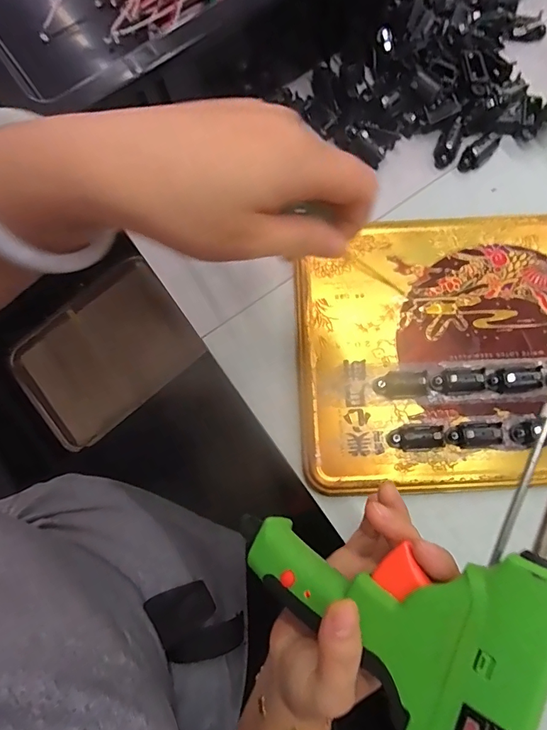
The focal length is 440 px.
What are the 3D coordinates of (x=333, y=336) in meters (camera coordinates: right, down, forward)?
(0.044, -0.019, 0.308)

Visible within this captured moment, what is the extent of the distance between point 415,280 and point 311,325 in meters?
0.082

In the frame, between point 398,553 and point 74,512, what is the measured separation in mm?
304

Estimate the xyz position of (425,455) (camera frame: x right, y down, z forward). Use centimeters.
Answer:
(10.2, 6.1, 28.0)

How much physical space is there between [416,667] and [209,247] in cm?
19.3

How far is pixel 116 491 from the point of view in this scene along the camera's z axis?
41.3 cm

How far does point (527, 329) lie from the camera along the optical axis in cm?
29.5

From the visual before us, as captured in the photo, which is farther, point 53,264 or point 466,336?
point 466,336

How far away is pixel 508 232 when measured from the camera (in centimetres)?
31.6

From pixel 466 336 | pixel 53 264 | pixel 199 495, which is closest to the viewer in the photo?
pixel 53 264

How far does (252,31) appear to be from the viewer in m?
0.307

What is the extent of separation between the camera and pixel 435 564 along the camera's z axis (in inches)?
7.42

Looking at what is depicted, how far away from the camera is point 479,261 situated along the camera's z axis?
1.020ft

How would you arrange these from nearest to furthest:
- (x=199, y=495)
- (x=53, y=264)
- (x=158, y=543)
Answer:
(x=53, y=264) < (x=158, y=543) < (x=199, y=495)

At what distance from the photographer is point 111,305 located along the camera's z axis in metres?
0.929

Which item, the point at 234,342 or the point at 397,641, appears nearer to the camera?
the point at 397,641

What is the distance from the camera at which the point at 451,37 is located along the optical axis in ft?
1.136

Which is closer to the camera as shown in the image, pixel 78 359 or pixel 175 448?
pixel 175 448

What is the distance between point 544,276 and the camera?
30.2cm

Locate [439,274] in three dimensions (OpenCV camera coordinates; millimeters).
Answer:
(120, -63, 310)

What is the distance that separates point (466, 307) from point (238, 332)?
166 mm

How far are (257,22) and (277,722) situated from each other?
42.1 centimetres

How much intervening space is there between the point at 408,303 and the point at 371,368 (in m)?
0.055
